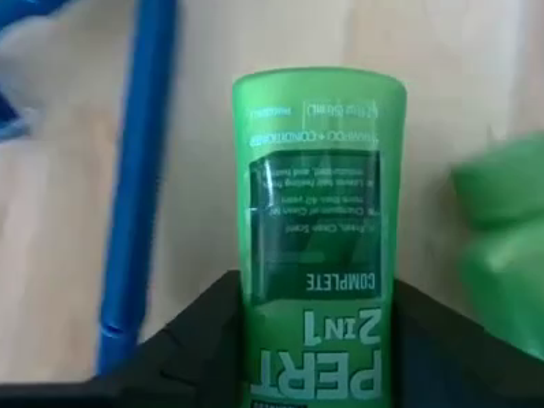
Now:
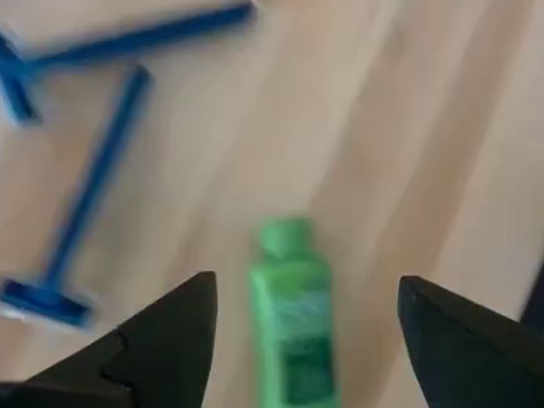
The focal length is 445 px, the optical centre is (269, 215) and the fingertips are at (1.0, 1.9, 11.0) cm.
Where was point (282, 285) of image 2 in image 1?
out of view
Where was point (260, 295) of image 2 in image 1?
[511, 303]
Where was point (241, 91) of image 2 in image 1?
out of view
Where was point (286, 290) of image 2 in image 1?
out of view
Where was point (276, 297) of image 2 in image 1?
out of view
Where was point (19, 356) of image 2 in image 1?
out of view
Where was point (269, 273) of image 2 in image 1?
[511, 250]
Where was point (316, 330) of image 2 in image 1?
out of view
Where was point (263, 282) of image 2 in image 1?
[508, 277]
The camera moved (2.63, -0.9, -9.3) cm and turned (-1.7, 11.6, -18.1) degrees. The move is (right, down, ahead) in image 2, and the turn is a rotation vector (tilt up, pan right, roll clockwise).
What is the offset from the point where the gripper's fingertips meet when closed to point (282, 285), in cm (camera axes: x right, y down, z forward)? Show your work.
In image 1: out of view, so can't triangulate
Estimated depth ≈ 19.5 cm
Right of the camera = (x − centre x) × depth / focal length = (282 − 269) × 19.5 / 445 = 0.6 cm
Down from the camera = (y − centre y) × depth / focal length = (285 − 215) × 19.5 / 445 = 3.1 cm
Offset = (right, down, depth) − fingertips = (0.6, 3.1, 19.5) − (1.0, 1.9, 11.0) = (-0.4, 1.2, 8.5) cm
Between the fingers? no
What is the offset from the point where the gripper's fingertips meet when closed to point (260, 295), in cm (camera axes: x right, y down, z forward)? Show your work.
In image 1: (511, 303)
Lens distortion: small
Without the rotation = (511, 303) rotated by (1.7, -11.6, 18.1) degrees = (372, 335)
Disparity in x = 372 − 260 = 112 px
Pixels from centre = 372 − 269 = 103 px
Depth = (focal length × move right − pixels from centre × move ahead) / disparity = (445 × 2.63 − 103 × (-9.3)) / 112 = (1170.35 − (-957.9)) / 112 = 2128.25 / 112 = 19.0 cm
Right of the camera = (x − centre x) × depth / focal length = (260 − 269) × 19.0 / 445 = -0.4 cm
Down from the camera = (y − centre y) × depth / focal length = (295 − 215) × 19.0 / 445 = 3.4 cm
Offset = (right, down, depth) − fingertips = (-0.4, 3.4, 19.0) − (1.0, 1.9, 11.0) = (-1.4, 1.5, 8.0) cm
Between the fingers? no
